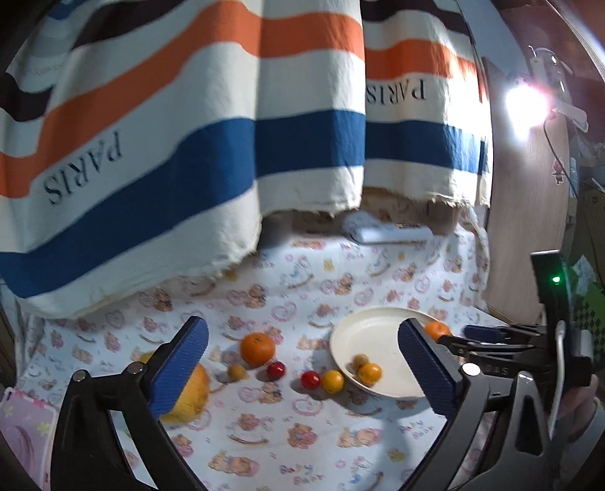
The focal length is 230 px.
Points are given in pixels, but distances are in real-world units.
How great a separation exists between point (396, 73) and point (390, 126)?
0.096 metres

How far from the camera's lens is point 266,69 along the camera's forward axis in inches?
7.73

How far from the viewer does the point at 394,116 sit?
0.300 meters

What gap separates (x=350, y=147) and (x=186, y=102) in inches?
6.66

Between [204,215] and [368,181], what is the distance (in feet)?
0.943

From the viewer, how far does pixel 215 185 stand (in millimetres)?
162

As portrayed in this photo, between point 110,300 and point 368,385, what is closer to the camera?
point 110,300

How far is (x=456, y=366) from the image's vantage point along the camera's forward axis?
62 millimetres

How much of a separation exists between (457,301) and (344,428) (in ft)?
1.156

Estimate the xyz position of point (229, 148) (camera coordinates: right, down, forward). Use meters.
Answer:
(-0.055, -0.080, 0.161)

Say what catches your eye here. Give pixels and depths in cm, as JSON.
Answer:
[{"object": "bear-print cloth", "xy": [287, 426], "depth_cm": 20.0}]

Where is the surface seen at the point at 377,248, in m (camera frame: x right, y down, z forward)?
(0.117, -0.006, 0.343)

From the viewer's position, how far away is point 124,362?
0.250m

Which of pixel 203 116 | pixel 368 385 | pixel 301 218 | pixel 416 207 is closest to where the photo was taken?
pixel 203 116

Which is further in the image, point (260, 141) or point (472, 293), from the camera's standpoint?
point (472, 293)

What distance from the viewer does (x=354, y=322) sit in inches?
14.08

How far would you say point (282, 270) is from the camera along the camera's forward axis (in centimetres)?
30.7

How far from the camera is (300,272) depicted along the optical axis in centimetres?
31.6
